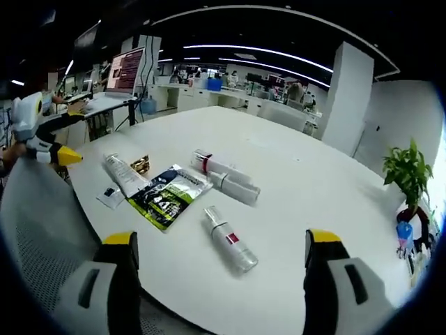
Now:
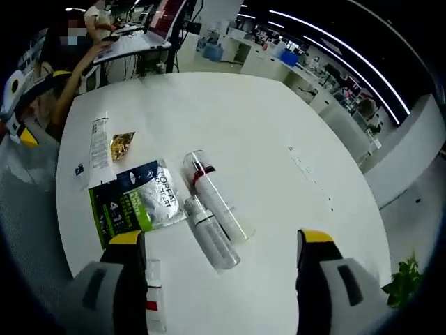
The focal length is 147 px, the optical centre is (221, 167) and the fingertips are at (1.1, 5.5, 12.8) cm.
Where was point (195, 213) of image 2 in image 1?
[216, 180]
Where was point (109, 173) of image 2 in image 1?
[142, 182]
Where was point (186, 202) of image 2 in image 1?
[206, 178]
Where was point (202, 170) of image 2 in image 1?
[206, 158]
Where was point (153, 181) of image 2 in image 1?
[178, 176]
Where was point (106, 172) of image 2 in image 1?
[139, 182]
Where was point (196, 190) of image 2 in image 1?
[208, 170]
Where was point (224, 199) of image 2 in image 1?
[227, 164]
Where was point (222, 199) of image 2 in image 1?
[226, 165]
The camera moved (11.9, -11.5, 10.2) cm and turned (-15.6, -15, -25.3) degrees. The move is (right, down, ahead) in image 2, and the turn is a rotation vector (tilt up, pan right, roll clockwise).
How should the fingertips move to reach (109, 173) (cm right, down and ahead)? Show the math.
Same point in image 1: (142, 182)
Lens distortion: too large to triangulate
Estimated depth ≈ 19.7 cm
Right of the camera ≈ -19.1 cm
Down from the camera ≈ 1.0 cm
From the fingertips = (right, down, depth) - fingertips = (-19.1, 1.0, 19.7) - (1.1, 5.5, 12.8) = (-20.2, -4.5, 6.9) cm
Between the fingers? no
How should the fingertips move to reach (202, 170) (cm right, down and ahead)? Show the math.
Same point in image 1: (206, 158)
Lens distortion: small
Corrected for the turn = (206, 158) rotated by (15.6, 15, 25.3) degrees = (259, 120)
Disparity in x = 259 - 202 = 57 px
Pixels from centre = 259 - 221 = 38 px
Depth = (focal length * move right - pixels from centre * move ahead) / disparity = (147 * 11.9 - 38 * 10.2) / 57 = (1749.3 - 387.6) / 57 = 1361.7 / 57 = 23.9 cm
Right of the camera = (x - centre x) * depth / focal length = (202 - 221) * 23.9 / 147 = -3.1 cm
Down from the camera = (y - centre y) * depth / focal length = (170 - 167) * 23.9 / 147 = 0.5 cm
From the fingertips = (right, down, depth) - fingertips = (-3.1, 0.5, 23.9) - (1.1, 5.5, 12.8) = (-4.2, -5.0, 11.1) cm
Between the fingers? no
